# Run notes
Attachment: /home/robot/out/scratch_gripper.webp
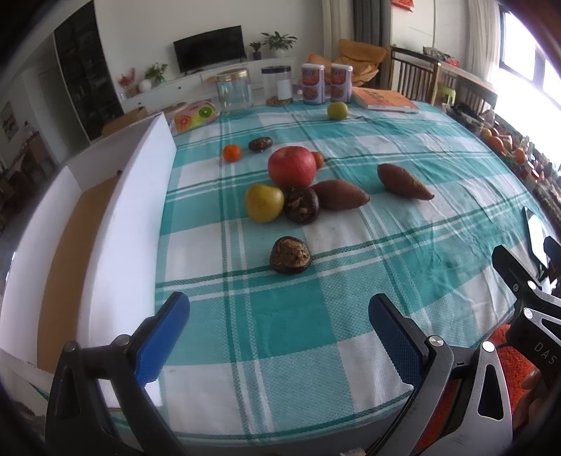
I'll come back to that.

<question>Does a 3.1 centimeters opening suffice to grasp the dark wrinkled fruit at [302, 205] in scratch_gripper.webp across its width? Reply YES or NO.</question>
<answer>NO</answer>
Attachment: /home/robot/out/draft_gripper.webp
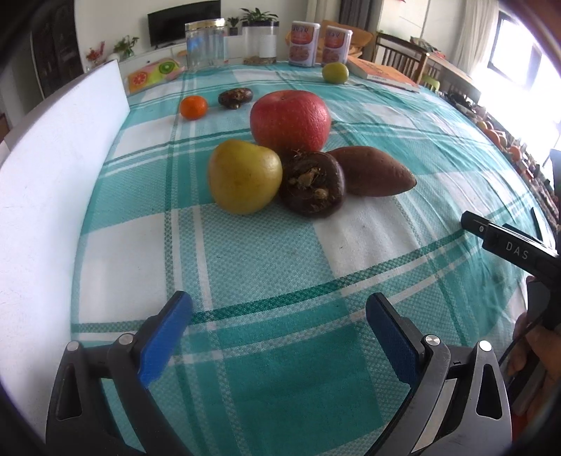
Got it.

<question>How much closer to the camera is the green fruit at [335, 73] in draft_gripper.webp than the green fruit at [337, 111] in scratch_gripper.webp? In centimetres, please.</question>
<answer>12.4 centimeters</answer>
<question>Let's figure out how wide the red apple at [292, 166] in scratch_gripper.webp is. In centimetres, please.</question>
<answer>6.6 centimeters</answer>
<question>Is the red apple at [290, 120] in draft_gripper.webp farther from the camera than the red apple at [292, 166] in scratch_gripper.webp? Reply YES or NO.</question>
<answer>NO</answer>
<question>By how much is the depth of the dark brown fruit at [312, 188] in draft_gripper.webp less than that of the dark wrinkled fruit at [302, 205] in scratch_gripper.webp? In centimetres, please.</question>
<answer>11.9 centimeters</answer>
